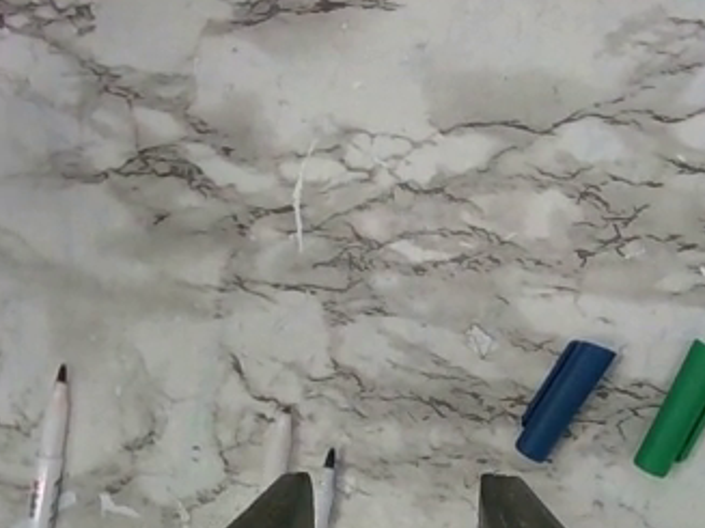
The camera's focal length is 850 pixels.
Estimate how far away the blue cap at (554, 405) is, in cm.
26.6
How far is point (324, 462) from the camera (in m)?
0.296
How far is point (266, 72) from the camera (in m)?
0.298
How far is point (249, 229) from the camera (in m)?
0.302
